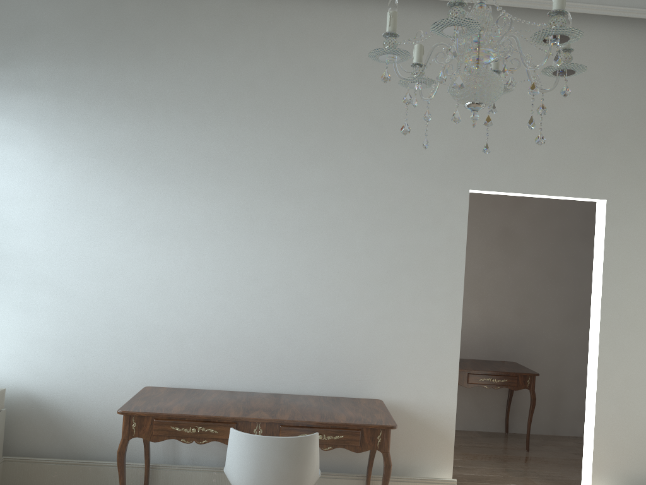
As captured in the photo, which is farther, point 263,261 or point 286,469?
point 263,261

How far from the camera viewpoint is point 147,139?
3.50 metres

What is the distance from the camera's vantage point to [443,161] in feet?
11.8

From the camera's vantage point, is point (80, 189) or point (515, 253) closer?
point (80, 189)

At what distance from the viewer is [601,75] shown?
3646mm

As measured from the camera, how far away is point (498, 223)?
5239 mm

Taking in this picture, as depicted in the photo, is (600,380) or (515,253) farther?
(515,253)

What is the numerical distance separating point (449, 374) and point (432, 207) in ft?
3.50

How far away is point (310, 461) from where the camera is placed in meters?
2.52

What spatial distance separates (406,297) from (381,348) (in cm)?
36

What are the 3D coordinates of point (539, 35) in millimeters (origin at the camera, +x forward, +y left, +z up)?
(1410, -546, 522)

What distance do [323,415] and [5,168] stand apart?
244 cm

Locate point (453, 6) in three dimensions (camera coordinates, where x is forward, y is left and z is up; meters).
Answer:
(1.40, -0.33, 0.59)

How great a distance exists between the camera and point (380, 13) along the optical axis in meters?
3.59

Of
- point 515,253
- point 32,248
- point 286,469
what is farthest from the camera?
point 515,253

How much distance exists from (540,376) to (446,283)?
2.30m

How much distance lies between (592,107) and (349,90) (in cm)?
159

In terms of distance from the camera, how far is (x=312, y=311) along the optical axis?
11.5ft

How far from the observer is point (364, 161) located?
356 cm

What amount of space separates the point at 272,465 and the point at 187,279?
55.9 inches

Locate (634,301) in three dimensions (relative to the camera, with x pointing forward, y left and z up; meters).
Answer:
(3.62, -2.01, -0.38)

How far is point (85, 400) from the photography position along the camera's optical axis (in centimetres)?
344

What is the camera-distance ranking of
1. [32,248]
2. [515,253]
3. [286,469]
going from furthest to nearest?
1. [515,253]
2. [32,248]
3. [286,469]
